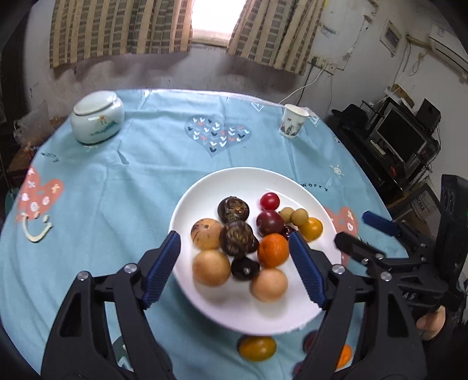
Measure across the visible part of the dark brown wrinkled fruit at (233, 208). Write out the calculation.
Real size ≈ 4.5 cm
Endpoints: (217, 211), (248, 207)
Size in pixels = √((248 − 217)² + (211 − 207)²) = 31 px
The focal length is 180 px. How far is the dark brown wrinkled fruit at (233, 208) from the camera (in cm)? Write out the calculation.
Depth = focal length × real size / size in pixels = 180 × 4.5 / 31 = 26.1 cm
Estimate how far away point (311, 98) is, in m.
1.08
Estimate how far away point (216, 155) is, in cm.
36.4
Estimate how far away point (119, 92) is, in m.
0.45
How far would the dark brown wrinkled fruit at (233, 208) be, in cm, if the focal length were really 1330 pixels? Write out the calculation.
Depth = focal length × real size / size in pixels = 1330 × 4.5 / 31 = 193.1 cm
